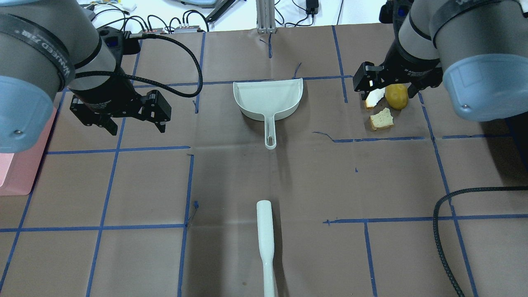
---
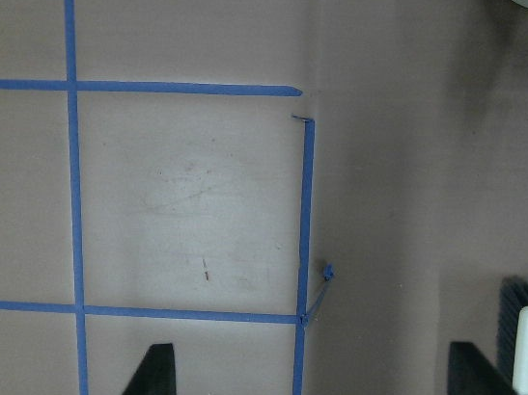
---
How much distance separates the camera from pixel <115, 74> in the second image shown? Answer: 45.3 centimeters
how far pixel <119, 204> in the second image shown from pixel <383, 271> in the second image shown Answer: 28.5 centimeters
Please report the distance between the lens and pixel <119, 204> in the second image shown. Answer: 47.4 centimeters
